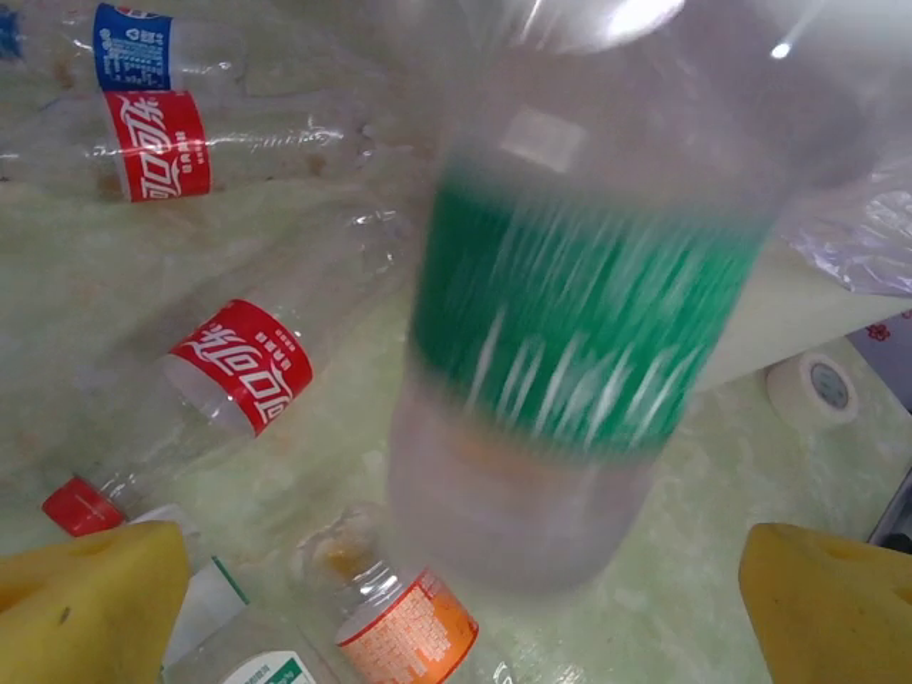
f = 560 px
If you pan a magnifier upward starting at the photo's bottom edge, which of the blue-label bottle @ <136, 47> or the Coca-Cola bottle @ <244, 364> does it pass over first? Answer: The Coca-Cola bottle
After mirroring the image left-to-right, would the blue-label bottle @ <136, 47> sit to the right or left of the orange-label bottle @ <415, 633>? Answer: Right
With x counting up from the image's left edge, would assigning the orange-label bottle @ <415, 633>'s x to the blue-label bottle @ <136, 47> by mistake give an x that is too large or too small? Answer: Too large
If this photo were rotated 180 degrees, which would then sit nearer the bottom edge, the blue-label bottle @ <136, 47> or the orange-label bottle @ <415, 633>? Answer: The blue-label bottle
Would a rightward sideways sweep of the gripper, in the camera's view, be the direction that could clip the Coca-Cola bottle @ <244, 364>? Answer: No
